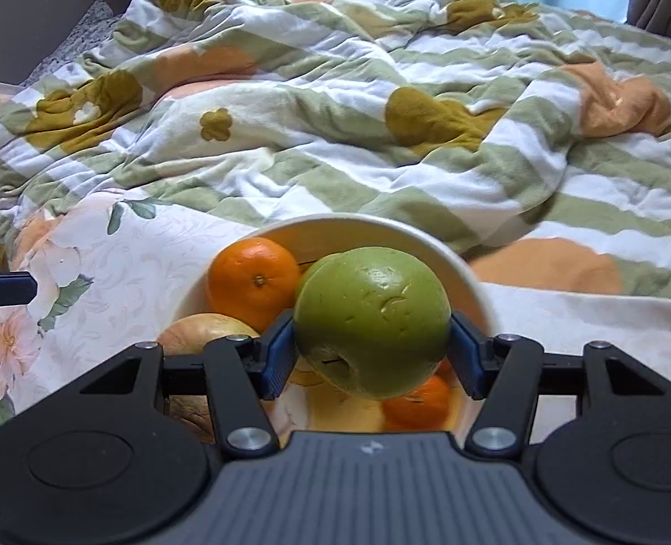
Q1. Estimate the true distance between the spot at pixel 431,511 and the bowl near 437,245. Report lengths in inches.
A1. 8.1

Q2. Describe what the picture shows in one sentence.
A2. A black gripper holds a green apple above a bowl containing oranges and other round produce, with a patterned, rumpled fabric behind it.

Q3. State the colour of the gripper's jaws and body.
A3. The gripper is mostly black or dark grey.

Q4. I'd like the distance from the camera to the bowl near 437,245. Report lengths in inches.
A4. 9.3

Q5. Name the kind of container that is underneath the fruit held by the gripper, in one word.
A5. Bowl

